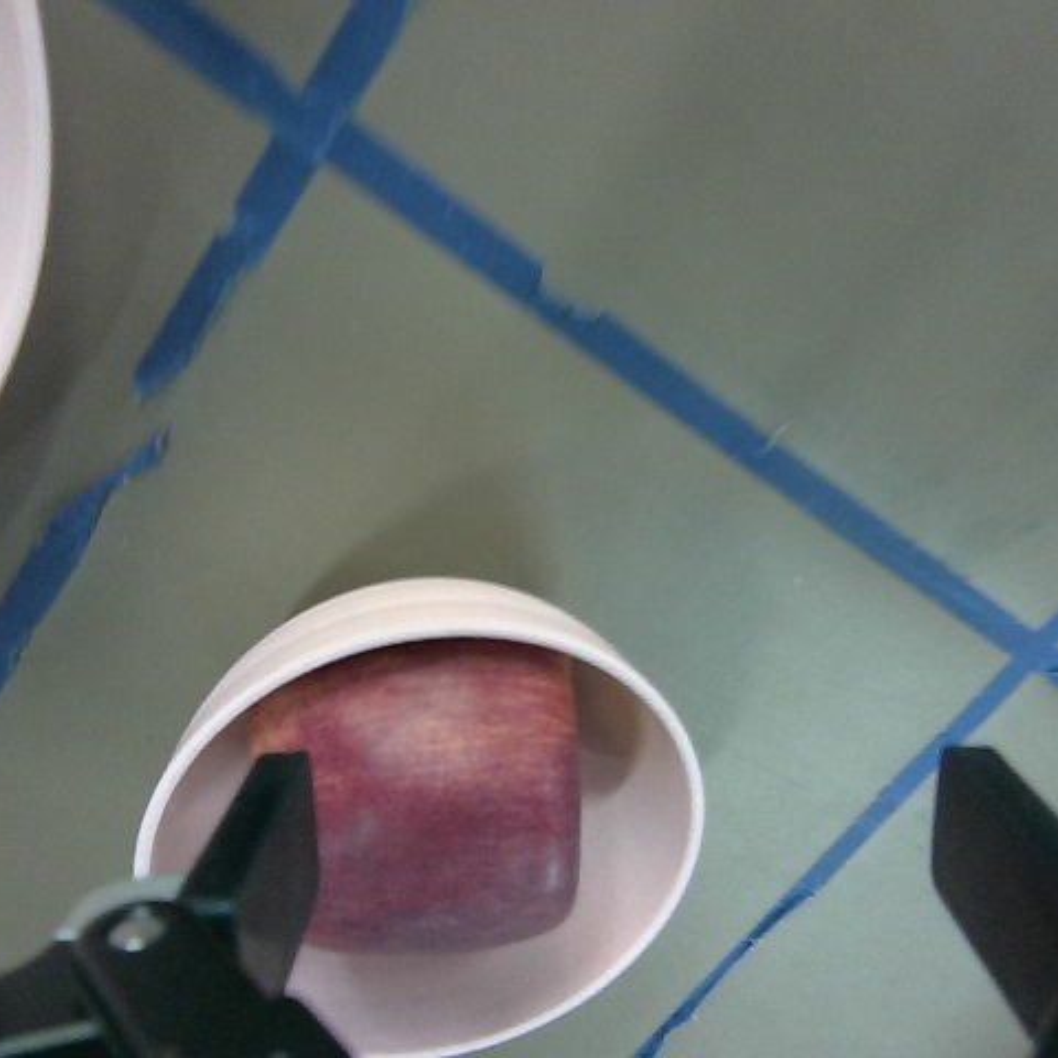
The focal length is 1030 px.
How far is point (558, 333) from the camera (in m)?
0.226
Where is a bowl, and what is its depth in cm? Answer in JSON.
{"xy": [433, 1003], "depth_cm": 25.2}
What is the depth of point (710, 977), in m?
0.336
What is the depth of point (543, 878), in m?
0.199
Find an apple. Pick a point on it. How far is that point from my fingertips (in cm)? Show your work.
Where the fingertips would meet: at (621, 775), depth: about 15.9 cm
Apple: at (437, 739), depth: about 19.0 cm
Ahead = object depth - fingertip depth = 19.0 - 15.9 = 3.1 cm
Right of the fingertips: about -3.2 cm
Down from the fingertips: about 0.1 cm
Straight-line distance = sqrt(ahead^2 + right^2 + down^2) = sqrt(3.1^2 + (-3.2)^2 + 0.1^2) = 4.5 cm
